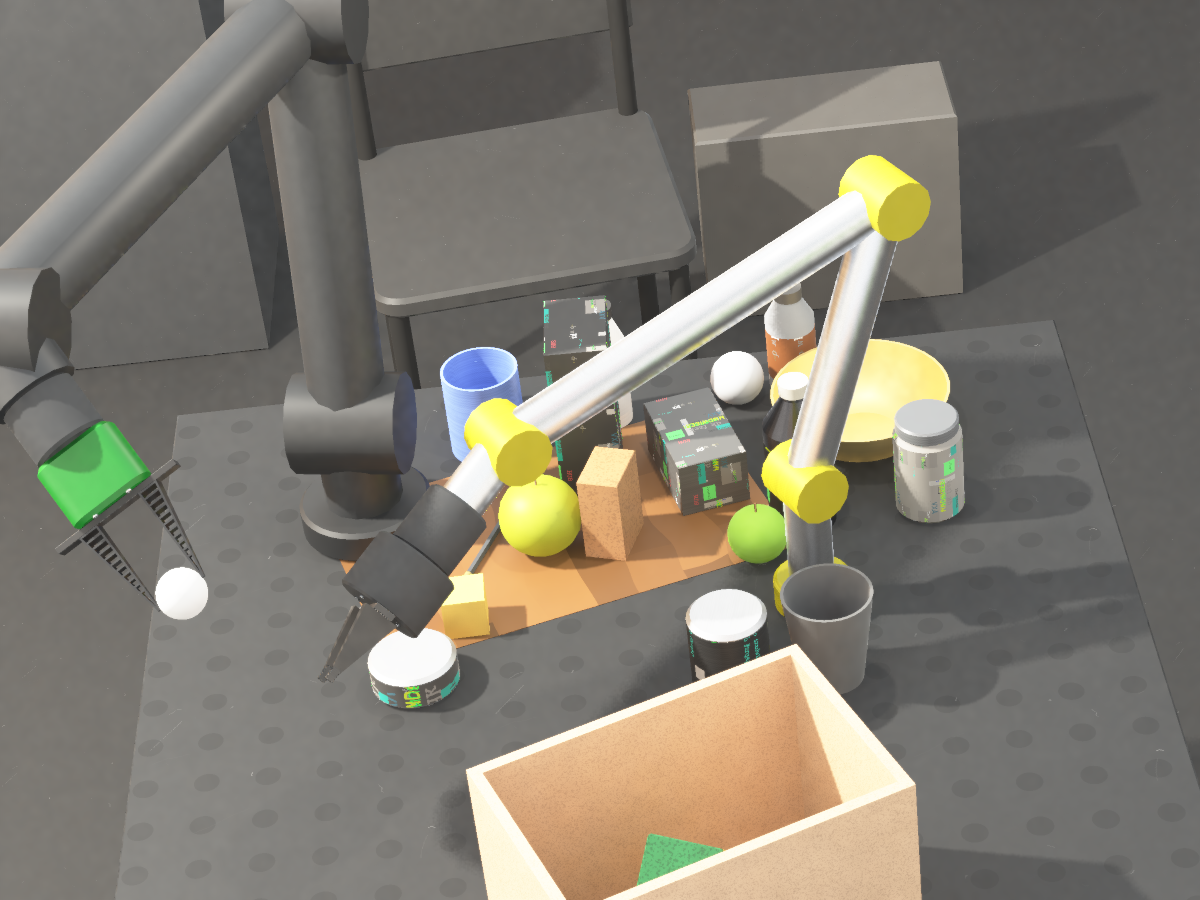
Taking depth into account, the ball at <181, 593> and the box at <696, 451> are 0.72m apart.
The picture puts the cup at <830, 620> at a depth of 2.63m.
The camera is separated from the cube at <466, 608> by 2.80m.
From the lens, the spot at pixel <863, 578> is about 2.68m away.
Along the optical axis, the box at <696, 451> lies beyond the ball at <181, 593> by 0.56m.
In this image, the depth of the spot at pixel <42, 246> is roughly 2.44m.
